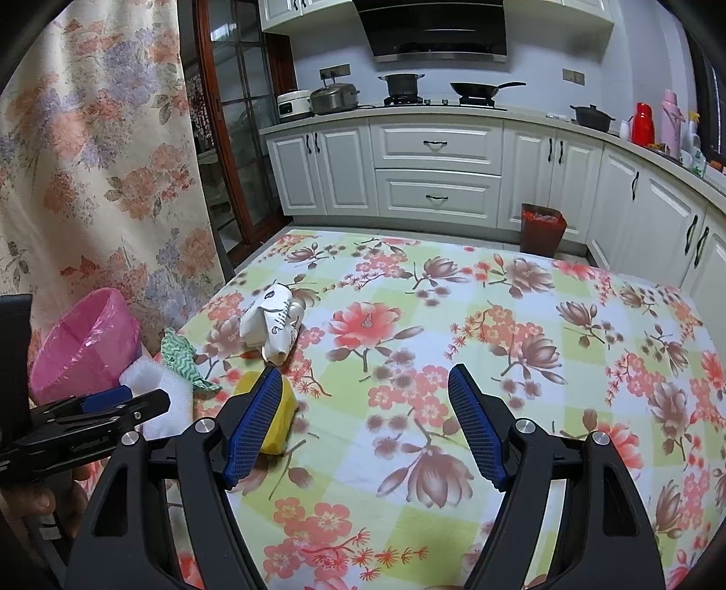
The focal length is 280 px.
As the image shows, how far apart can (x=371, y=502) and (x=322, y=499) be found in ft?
0.117

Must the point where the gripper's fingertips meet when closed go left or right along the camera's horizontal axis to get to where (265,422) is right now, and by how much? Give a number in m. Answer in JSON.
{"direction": "left", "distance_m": 0.038}

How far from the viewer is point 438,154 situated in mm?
1331

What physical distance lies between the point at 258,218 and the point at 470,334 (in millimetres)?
2080

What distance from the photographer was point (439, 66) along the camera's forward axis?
52.73 inches

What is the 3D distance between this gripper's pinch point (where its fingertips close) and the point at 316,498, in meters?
0.120

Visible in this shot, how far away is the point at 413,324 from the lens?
29.2 centimetres

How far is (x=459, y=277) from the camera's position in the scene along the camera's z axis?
0.344 m

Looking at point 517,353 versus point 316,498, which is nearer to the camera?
point 316,498

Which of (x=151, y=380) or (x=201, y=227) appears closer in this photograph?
(x=151, y=380)

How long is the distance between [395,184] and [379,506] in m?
1.613

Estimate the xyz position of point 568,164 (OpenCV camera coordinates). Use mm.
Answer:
(1066, -709, 1045)

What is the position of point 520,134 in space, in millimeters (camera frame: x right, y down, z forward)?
(789, -840, 1077)

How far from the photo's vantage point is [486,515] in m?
0.137

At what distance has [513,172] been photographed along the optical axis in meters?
1.221

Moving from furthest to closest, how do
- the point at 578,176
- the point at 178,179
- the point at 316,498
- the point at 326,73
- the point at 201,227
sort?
the point at 326,73 > the point at 578,176 > the point at 201,227 > the point at 178,179 > the point at 316,498

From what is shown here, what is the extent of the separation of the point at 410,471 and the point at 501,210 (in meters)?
1.547

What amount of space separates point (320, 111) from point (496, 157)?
1119 mm

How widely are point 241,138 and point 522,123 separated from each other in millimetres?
1828

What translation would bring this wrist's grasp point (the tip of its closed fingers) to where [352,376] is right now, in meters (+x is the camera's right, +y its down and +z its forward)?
(-0.013, 0.034, 0.121)

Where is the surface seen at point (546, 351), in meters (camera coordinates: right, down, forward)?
(0.183, 0.052, 0.236)

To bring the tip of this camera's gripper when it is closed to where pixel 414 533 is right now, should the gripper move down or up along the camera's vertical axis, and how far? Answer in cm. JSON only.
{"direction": "down", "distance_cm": 12.1}

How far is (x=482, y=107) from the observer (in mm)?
1126

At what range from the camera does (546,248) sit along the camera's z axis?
1.225 metres

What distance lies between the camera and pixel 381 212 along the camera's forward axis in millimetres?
1688

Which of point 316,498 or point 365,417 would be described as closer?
point 316,498

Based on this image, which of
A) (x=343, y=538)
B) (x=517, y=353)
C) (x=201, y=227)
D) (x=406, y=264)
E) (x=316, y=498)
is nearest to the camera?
(x=343, y=538)
